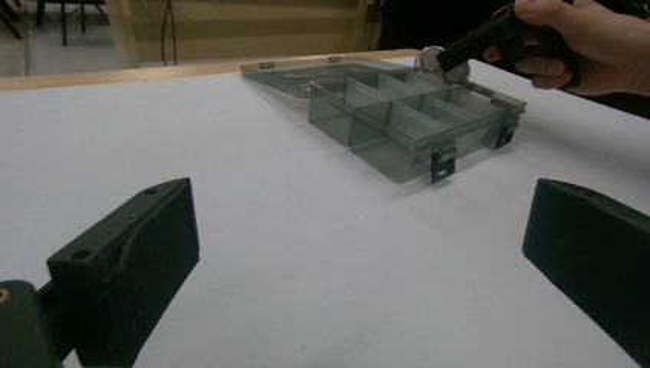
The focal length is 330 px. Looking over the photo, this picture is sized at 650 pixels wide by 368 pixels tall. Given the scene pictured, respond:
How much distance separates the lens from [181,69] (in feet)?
1.530

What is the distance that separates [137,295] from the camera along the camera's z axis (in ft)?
0.213

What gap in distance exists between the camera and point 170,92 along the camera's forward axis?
35.2 centimetres

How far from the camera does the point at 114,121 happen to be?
0.289 meters

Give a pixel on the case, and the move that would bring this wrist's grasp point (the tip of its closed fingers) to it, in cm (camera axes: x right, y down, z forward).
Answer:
(414,114), offset (6.9, -6.3, 18.1)

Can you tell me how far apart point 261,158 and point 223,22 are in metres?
1.459

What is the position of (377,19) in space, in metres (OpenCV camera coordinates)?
(0.305, -0.952, 1.912)

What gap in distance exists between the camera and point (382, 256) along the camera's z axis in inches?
7.99

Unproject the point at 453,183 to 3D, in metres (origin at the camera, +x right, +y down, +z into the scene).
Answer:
(0.108, -0.001, 0.281)

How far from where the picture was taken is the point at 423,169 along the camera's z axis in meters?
0.276

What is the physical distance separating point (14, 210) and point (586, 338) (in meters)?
0.328

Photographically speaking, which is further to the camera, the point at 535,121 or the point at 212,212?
the point at 535,121

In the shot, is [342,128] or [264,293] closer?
[264,293]

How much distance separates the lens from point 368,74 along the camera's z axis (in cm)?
35.8

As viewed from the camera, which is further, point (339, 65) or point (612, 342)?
point (339, 65)

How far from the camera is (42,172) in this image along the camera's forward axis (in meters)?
0.224

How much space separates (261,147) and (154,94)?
14.9cm

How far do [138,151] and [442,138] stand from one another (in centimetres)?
24.0
